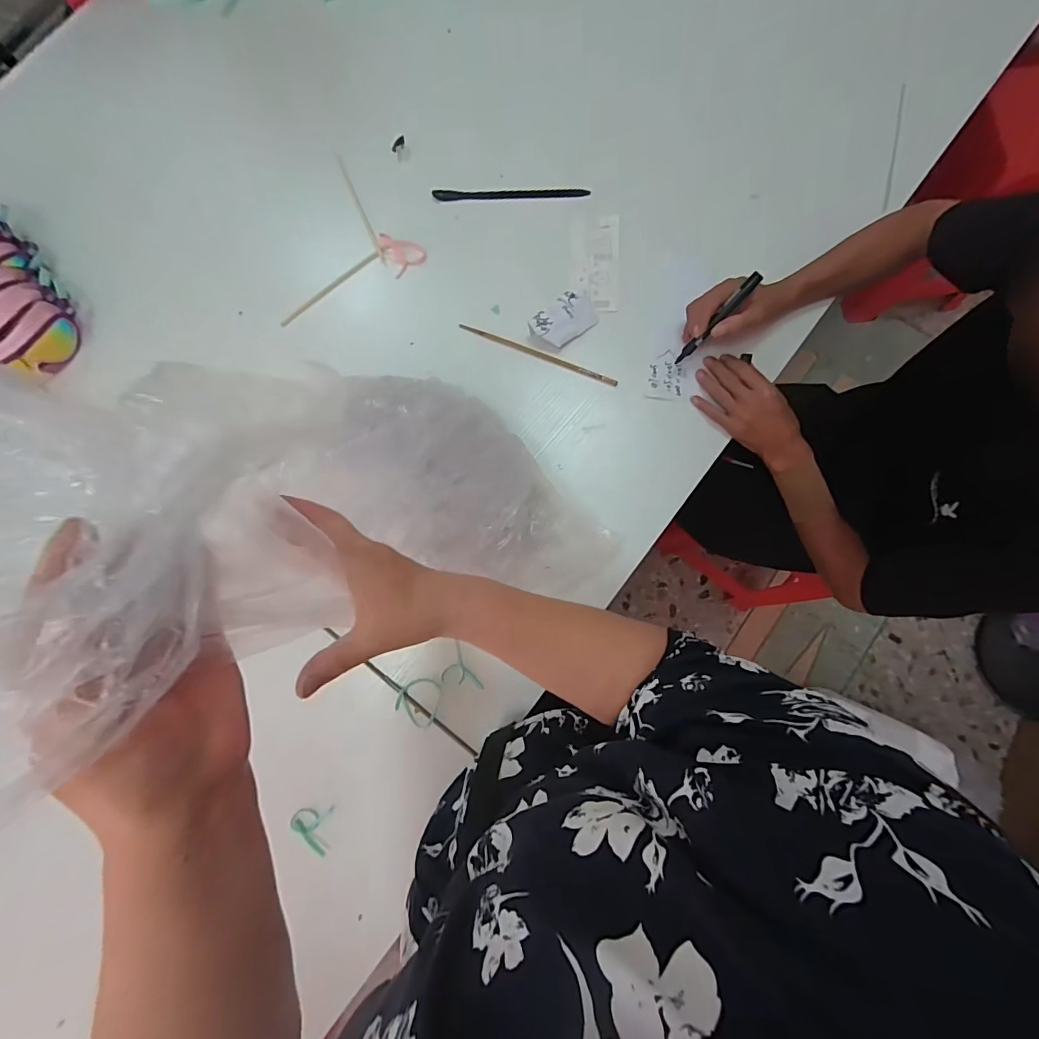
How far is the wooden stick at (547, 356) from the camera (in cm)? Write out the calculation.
Endpoints: (459, 325), (617, 383)
True size ≈ 22.9 cm
Size in pixels = √((617 − 459)² + (383 − 325)²) = 168 px
Focal length ≈ 440 px
Distance = focal length × true size / size in pixels = 440 × 22.9 / 168 = 60.0 cm
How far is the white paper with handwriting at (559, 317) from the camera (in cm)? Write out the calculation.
Endpoints: (535, 339), (590, 299)
True size ≈ 9.2 cm
Size in pixels = √((590 − 535)² + (339 − 299)²) = 68 px
Distance = focal length × true size / size in pixels = 440 × 9.2 / 68 = 59.5 cm
